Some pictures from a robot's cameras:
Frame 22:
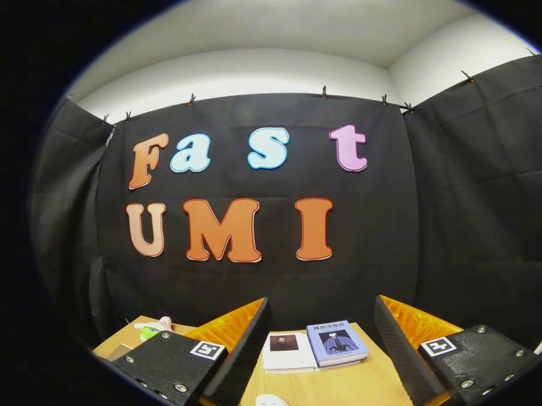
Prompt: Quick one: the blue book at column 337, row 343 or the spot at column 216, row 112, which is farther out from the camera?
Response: the spot at column 216, row 112

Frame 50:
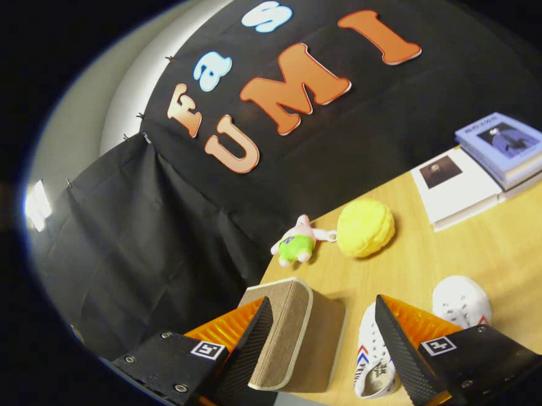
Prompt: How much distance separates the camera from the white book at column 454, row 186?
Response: roughly 12.7 inches

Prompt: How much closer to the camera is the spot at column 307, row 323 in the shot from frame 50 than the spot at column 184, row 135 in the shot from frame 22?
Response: 26.8 inches

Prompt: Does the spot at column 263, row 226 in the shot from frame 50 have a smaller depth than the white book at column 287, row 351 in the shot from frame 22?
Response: no

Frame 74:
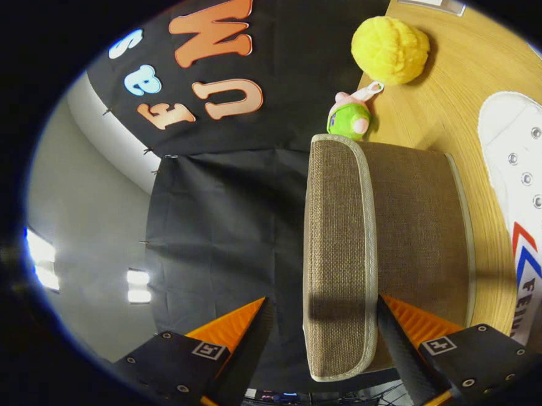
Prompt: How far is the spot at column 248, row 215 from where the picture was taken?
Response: roughly 40.8 inches

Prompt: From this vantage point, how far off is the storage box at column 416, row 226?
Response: roughly 5.5 inches

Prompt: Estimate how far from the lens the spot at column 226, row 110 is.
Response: roughly 34.3 inches

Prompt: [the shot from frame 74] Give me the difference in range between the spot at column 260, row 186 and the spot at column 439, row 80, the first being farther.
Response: roughly 37.1 inches

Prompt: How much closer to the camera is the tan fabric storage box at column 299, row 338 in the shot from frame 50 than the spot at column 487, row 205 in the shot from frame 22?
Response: 7.4 inches

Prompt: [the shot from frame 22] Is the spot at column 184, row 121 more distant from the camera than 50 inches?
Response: no

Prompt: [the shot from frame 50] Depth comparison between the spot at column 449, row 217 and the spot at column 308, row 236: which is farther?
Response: the spot at column 308, row 236

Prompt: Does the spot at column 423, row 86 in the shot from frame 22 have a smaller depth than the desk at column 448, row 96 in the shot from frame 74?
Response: no

